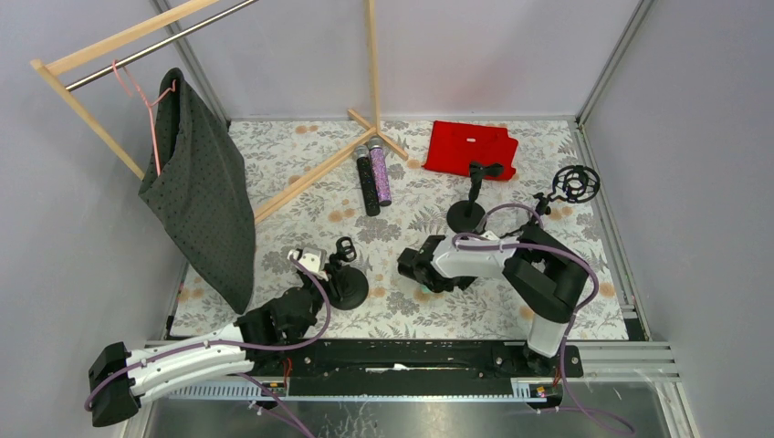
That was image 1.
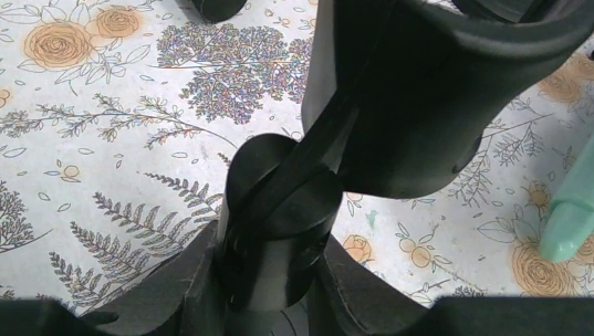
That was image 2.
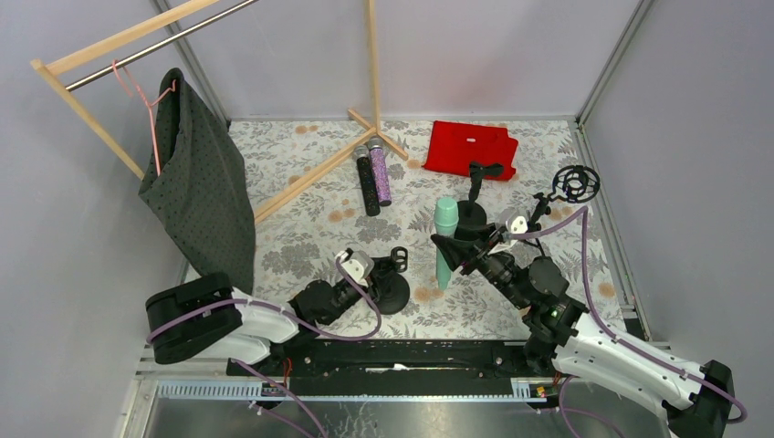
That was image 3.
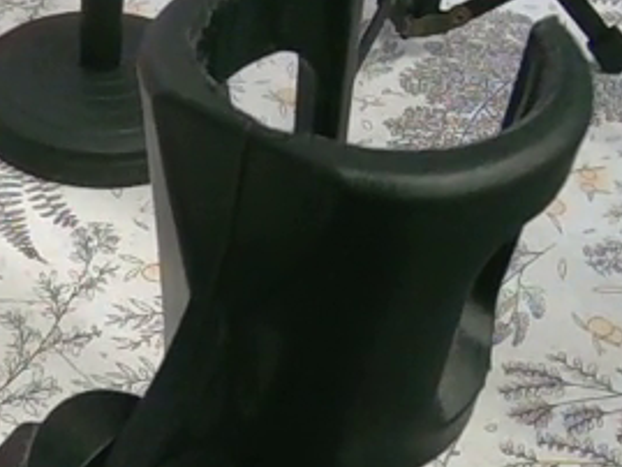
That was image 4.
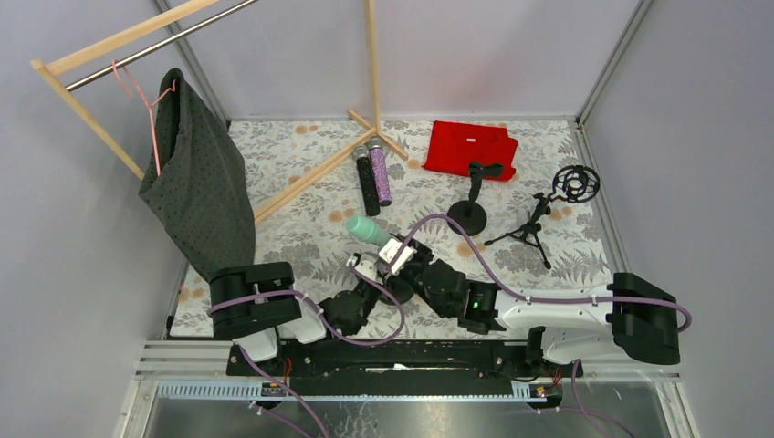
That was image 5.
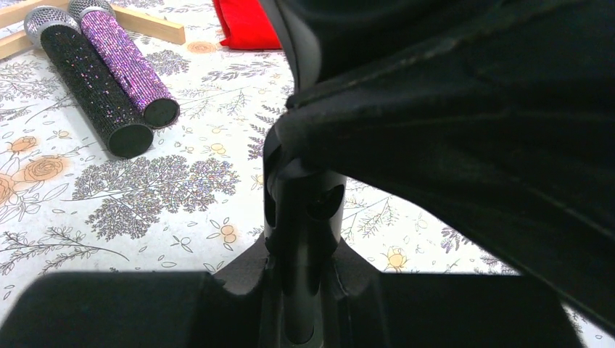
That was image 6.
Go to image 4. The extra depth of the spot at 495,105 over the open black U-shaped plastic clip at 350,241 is 382 millimetres.
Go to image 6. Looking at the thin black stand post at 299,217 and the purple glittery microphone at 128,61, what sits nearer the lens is the thin black stand post.
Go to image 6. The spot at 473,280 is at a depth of 33 millimetres.
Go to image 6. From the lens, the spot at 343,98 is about 52 millimetres away.
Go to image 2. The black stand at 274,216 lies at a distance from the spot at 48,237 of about 186 millimetres.
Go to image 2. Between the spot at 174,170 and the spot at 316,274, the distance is 175 millimetres.
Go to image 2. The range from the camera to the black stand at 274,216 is 91 millimetres.
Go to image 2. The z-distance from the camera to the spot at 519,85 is 69 millimetres.
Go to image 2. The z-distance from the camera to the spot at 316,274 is 108 millimetres.
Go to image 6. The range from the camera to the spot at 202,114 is 335 millimetres.
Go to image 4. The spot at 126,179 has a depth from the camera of 384 millimetres.
